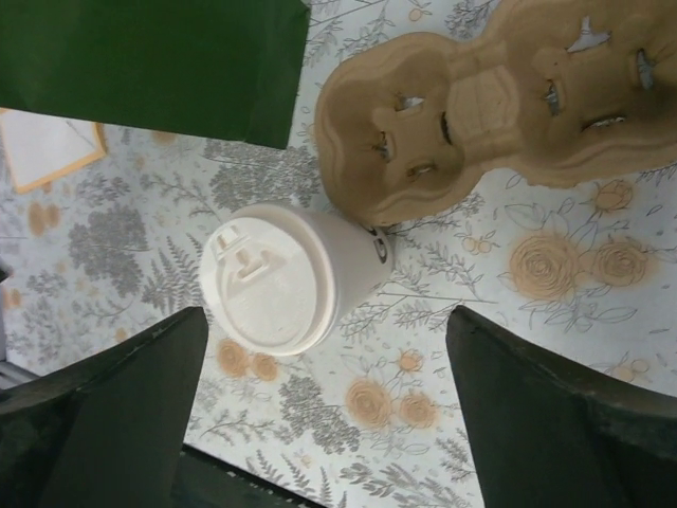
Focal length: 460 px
[request] Would lining up on the cup mean heading right?
[reply] Nope.
[request] How far ahead along the tool axis is the cup from the TCP?
[reply] Approx. 7.0 cm.
[request] How far into the scene is the white lid, counting from the camera?
[reply] Approx. 25.4 cm.
[request] Is the white lid located at the right of the gripper, in this picture?
[reply] Nope.
